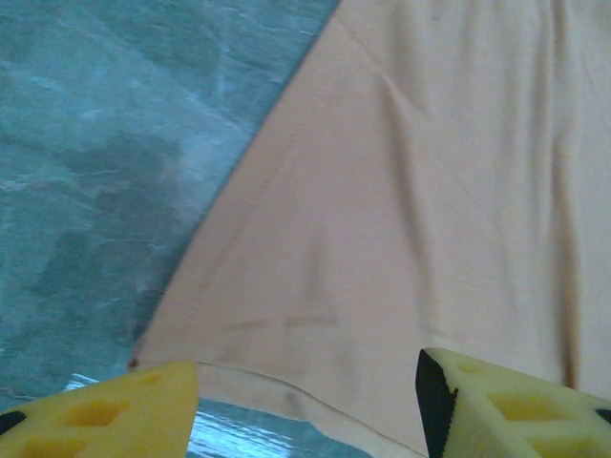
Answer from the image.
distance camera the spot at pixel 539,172 204mm.
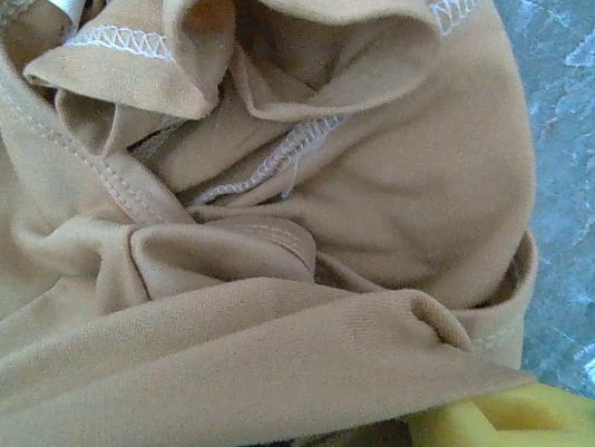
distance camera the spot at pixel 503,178 93mm.
